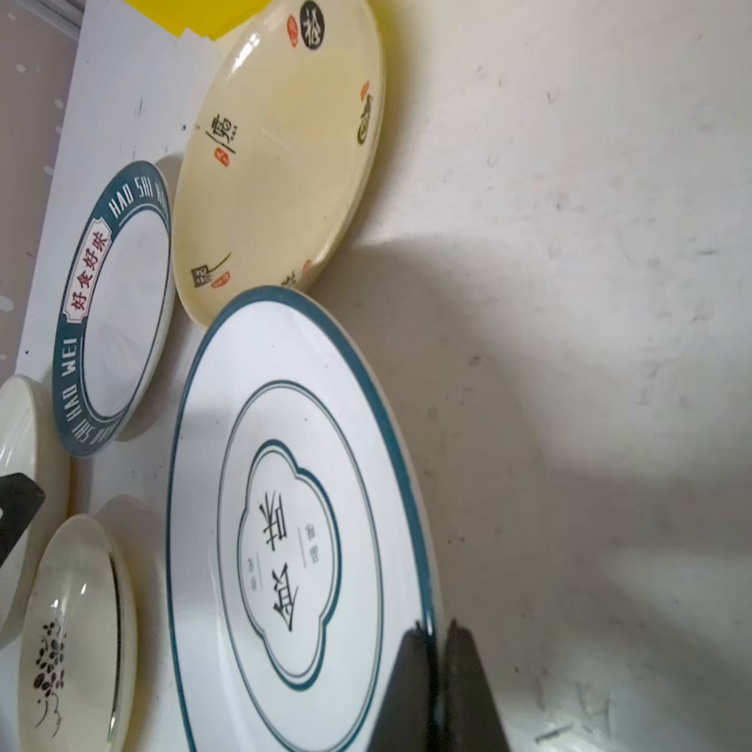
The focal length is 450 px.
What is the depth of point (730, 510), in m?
0.097
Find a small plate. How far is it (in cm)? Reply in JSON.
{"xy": [281, 145], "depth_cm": 21.9}
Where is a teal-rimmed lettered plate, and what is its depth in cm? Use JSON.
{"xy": [116, 298], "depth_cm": 31.3}
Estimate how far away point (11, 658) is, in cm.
35.5
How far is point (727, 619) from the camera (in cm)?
9.5
